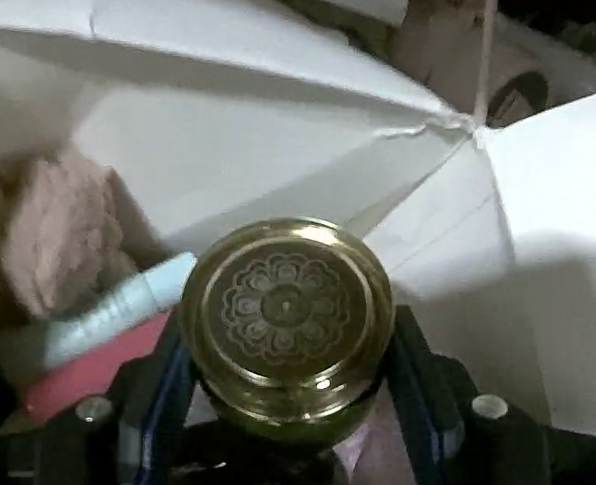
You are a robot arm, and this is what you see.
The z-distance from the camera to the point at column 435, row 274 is 136 millimetres.
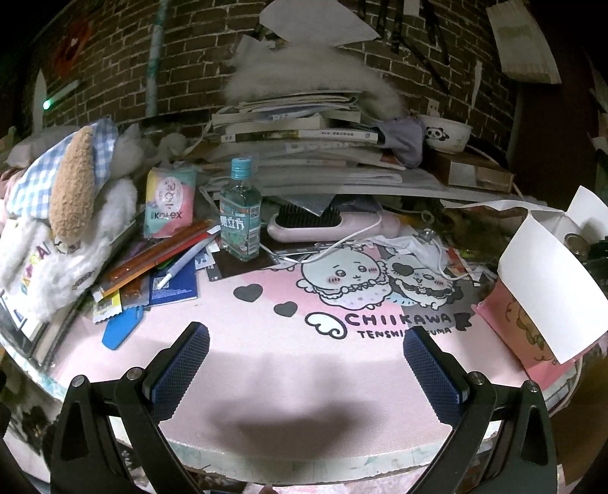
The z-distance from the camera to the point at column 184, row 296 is 209 millimetres.
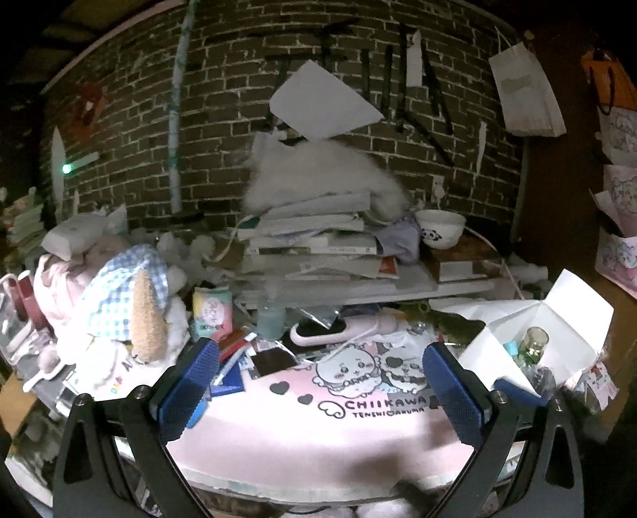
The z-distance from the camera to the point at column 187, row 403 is 77 millimetres.
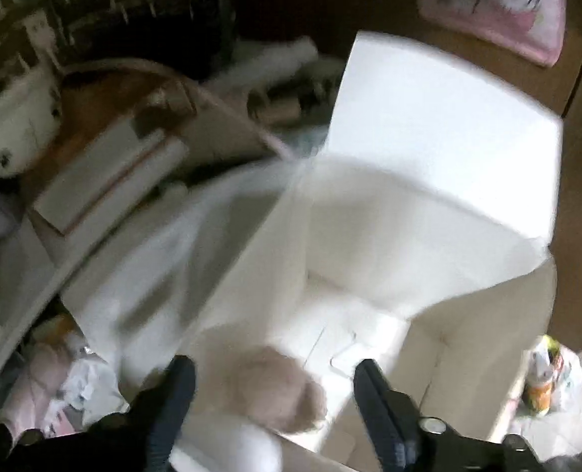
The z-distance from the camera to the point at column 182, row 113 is 250 millimetres.
